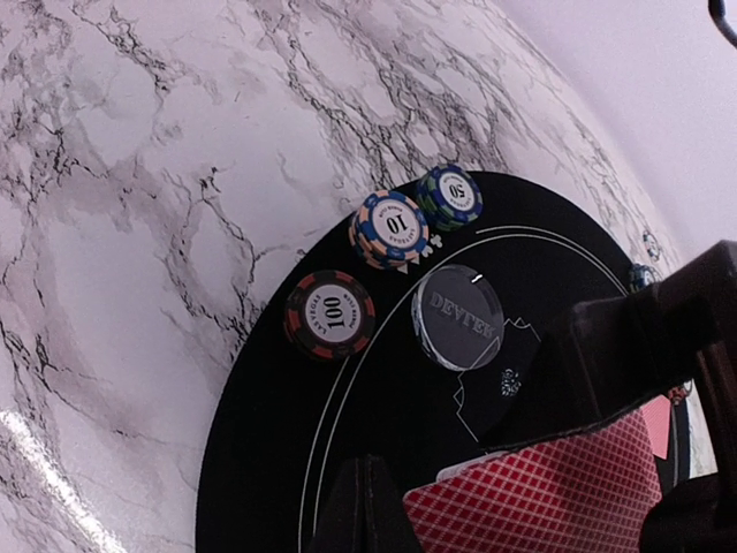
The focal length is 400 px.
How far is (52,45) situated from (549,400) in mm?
303

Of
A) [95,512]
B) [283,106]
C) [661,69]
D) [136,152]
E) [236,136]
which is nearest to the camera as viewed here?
[95,512]

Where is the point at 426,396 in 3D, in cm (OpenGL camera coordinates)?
(3.5, -6.4, -19.7)

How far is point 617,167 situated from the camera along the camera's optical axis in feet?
1.376

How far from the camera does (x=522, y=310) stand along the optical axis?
0.813 ft

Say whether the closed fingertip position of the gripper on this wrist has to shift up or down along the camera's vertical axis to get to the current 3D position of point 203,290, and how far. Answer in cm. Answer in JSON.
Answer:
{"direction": "up", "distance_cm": 4.4}

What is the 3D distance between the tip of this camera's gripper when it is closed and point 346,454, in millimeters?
83

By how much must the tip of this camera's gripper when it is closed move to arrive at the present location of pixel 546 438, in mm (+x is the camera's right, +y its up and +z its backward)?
(37, 18, 23)

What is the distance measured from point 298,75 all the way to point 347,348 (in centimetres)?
18.1

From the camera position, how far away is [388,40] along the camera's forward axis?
295 mm

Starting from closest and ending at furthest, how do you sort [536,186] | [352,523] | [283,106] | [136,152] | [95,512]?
[352,523] → [95,512] → [136,152] → [283,106] → [536,186]

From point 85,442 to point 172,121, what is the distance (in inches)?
6.53

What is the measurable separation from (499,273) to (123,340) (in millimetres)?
219

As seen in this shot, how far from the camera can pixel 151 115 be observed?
18.6 centimetres

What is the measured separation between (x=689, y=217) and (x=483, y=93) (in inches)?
15.18

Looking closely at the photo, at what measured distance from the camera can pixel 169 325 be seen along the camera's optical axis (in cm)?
15.9

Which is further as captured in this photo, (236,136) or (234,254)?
(236,136)

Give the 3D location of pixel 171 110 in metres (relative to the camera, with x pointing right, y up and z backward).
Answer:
(-0.105, 0.091, -0.192)

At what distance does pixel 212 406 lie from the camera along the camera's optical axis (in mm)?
155

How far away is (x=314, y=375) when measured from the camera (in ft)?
0.581

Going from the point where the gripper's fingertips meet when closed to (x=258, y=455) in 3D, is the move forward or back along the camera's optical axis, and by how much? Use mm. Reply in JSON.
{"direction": "forward", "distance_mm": 60}

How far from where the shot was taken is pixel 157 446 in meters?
0.139

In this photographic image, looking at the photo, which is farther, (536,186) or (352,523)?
(536,186)

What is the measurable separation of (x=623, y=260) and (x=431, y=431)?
0.942 ft

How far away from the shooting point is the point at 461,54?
1.107ft

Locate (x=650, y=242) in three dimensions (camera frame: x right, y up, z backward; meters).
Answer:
(0.354, 0.038, -0.393)

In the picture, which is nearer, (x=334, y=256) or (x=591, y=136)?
(x=334, y=256)
